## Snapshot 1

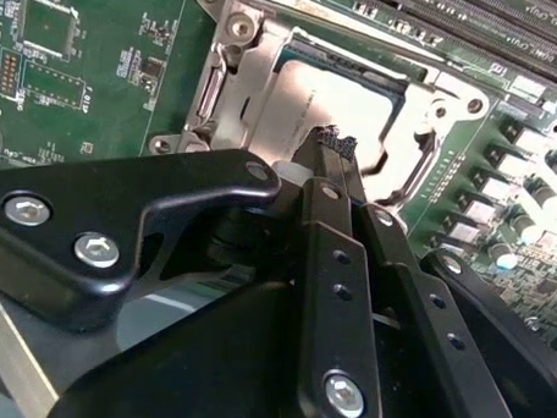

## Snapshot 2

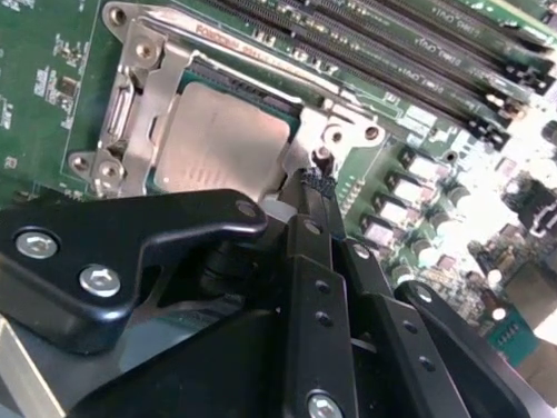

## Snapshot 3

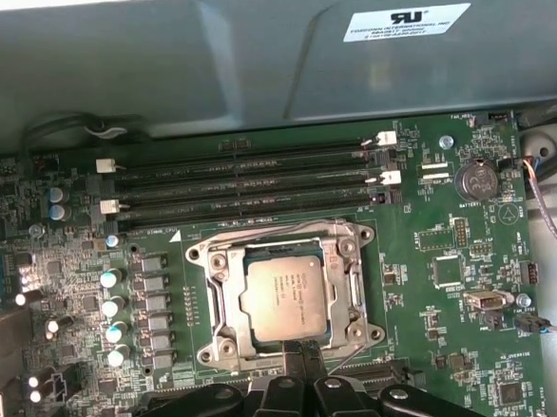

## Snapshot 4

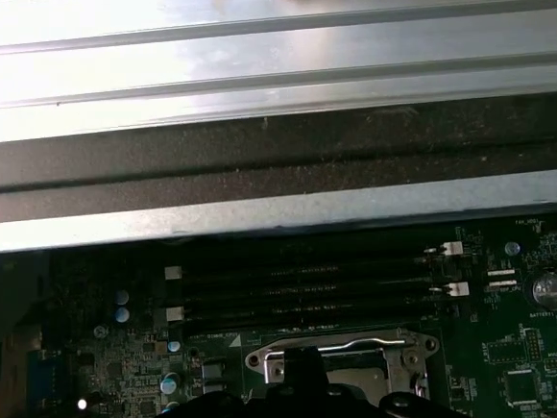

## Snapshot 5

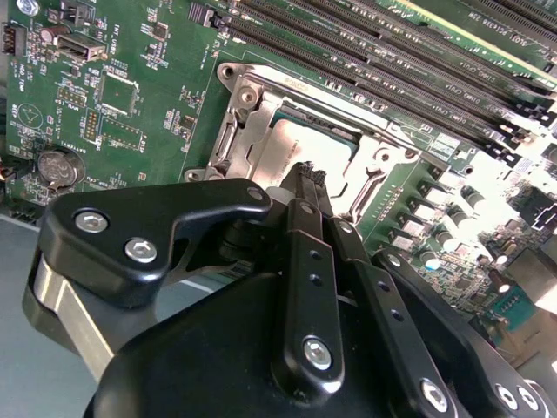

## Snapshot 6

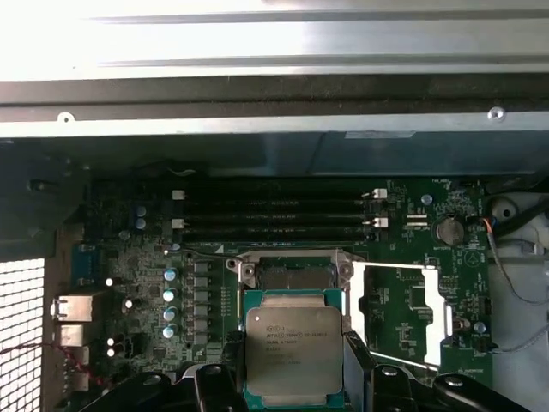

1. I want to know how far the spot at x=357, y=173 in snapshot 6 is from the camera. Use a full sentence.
The spot at x=357, y=173 in snapshot 6 lies at roughly 254 mm from the camera.
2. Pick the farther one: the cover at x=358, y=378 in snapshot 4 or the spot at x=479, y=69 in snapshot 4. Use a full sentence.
Of the cover at x=358, y=378 in snapshot 4 and the spot at x=479, y=69 in snapshot 4, the more distant from the viewpoint is the spot at x=479, y=69 in snapshot 4.
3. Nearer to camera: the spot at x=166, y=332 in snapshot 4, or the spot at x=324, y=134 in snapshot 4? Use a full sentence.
The nearer to the camera, of the spot at x=166, y=332 in snapshot 4 and the spot at x=324, y=134 in snapshot 4, is the spot at x=324, y=134 in snapshot 4.
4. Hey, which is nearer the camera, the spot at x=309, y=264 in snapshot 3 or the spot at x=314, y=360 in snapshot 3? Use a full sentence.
The spot at x=309, y=264 in snapshot 3 and the spot at x=314, y=360 in snapshot 3 differ in depth, and the closer of them is the spot at x=314, y=360 in snapshot 3.
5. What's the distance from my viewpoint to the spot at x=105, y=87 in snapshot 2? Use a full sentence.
The spot at x=105, y=87 in snapshot 2 sits 160 mm from the camera.
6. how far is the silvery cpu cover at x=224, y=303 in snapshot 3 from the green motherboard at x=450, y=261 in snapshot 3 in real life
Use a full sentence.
A straight line from the green motherboard at x=450, y=261 in snapshot 3 to the silvery cpu cover at x=224, y=303 in snapshot 3 would be 131 mm long.
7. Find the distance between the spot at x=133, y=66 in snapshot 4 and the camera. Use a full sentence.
Along the camera's viewing axis, the spot at x=133, y=66 in snapshot 4 is 258 mm out.
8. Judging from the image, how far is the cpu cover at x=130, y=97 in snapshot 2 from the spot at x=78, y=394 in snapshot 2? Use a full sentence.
The 3D distance between the cpu cover at x=130, y=97 in snapshot 2 and the spot at x=78, y=394 in snapshot 2 comes to 114 mm.
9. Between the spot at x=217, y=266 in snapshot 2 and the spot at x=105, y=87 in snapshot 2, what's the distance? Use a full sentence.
The direct distance between the spot at x=217, y=266 in snapshot 2 and the spot at x=105, y=87 in snapshot 2 works out to 91 mm.
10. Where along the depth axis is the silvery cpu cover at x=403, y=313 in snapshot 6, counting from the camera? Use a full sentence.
Looking through the camera, the silvery cpu cover at x=403, y=313 in snapshot 6 is about 253 mm away.
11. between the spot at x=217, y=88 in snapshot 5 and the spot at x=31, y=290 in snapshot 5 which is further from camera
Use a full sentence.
Comparing how far the spot at x=217, y=88 in snapshot 5 and the spot at x=31, y=290 in snapshot 5 are from the camera, the farther is the spot at x=217, y=88 in snapshot 5.
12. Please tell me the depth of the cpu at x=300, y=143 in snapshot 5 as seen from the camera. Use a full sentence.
The z-distance from the camera to the cpu at x=300, y=143 in snapshot 5 is 163 mm.
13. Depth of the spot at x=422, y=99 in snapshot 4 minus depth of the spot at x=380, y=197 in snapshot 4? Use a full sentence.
Along the optical axis, the spot at x=422, y=99 in snapshot 4 lies beyond the spot at x=380, y=197 in snapshot 4 by 186 mm.
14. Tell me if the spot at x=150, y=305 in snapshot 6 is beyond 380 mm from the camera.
Nope
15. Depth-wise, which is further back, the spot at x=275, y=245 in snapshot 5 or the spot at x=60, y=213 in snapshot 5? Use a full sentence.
For the spot at x=275, y=245 in snapshot 5 versus the spot at x=60, y=213 in snapshot 5, the deeper object is the spot at x=275, y=245 in snapshot 5.
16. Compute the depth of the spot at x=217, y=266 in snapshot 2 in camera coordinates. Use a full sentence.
The camera's distance to the spot at x=217, y=266 in snapshot 2 comes out to 108 mm.
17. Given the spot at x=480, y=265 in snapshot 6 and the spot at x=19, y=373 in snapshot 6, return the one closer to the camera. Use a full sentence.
Looking at the spot at x=480, y=265 in snapshot 6 and the spot at x=19, y=373 in snapshot 6, what sits nearer the lens is the spot at x=19, y=373 in snapshot 6.
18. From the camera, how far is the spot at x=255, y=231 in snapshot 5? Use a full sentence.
Seen from the camera, the spot at x=255, y=231 in snapshot 5 lies at a depth of 111 mm.
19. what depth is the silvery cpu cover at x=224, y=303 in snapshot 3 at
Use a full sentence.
Seen from the camera, the silvery cpu cover at x=224, y=303 in snapshot 3 lies at a depth of 203 mm.
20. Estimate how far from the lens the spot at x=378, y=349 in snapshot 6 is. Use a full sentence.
Measured from the camera, the spot at x=378, y=349 in snapshot 6 is 251 mm away.
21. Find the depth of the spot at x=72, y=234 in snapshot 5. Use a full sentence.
The picture puts the spot at x=72, y=234 in snapshot 5 at a depth of 69 mm.
